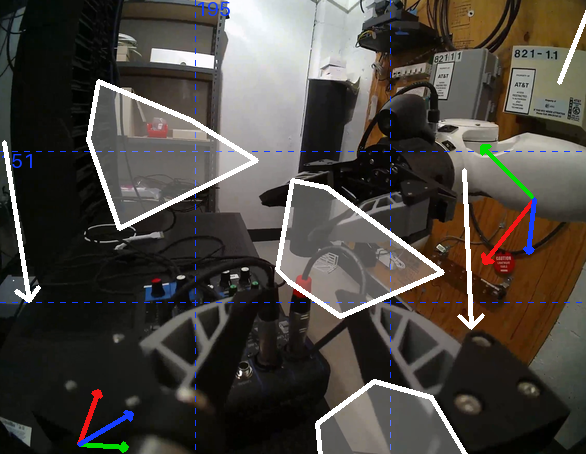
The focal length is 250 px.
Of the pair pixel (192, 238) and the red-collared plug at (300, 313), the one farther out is pixel (192, 238).
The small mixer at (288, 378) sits 175 millimetres from the camera.
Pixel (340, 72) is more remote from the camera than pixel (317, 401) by 1334 millimetres.
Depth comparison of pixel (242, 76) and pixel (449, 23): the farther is pixel (242, 76).
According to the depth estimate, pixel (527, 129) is 647 millimetres from the camera.
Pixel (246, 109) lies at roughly 1658 millimetres from the camera.
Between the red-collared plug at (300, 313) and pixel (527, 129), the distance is 948 millimetres.
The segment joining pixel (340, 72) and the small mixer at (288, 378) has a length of 1767 millimetres.
